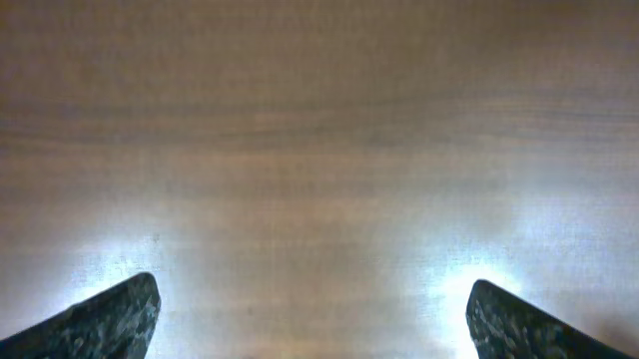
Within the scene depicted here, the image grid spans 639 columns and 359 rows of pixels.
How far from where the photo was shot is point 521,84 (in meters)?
0.302

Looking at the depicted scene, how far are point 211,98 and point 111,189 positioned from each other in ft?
0.429

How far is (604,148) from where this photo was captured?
0.325 meters

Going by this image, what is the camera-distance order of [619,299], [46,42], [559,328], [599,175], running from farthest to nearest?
[619,299] → [599,175] → [46,42] → [559,328]

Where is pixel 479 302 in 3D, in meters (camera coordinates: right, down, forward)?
(0.045, 0.035, 0.091)

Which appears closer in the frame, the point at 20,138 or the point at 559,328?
the point at 559,328

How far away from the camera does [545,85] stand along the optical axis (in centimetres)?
30.3

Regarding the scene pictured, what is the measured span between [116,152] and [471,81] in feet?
1.093

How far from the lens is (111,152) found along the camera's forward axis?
0.963 feet

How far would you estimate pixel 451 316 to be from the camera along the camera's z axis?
0.370 meters

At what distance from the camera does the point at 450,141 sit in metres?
0.313

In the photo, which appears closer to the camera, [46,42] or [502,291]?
[502,291]

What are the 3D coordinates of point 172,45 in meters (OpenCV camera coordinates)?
(-0.126, -0.115, 0.273)

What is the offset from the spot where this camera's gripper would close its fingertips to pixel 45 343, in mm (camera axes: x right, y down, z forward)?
(-48, -5, -38)

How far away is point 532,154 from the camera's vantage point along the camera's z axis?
12.67 inches

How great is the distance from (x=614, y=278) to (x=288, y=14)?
0.458 meters

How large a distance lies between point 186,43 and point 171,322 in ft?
0.933

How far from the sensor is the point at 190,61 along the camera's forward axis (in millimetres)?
277

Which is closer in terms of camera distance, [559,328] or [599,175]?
[559,328]

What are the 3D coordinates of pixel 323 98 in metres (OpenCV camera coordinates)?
(0.003, -0.074, 0.294)

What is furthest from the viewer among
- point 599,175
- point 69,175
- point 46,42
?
point 599,175

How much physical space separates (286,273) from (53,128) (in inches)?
10.00

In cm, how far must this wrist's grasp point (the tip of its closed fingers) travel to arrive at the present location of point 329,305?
28.0

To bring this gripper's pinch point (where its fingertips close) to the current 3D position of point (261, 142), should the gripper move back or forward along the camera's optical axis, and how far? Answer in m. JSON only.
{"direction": "forward", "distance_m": 0.205}

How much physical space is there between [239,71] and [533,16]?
0.266m

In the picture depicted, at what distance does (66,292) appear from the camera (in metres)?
0.329

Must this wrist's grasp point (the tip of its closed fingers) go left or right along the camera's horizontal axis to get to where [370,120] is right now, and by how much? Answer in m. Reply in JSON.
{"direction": "right", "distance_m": 0.048}
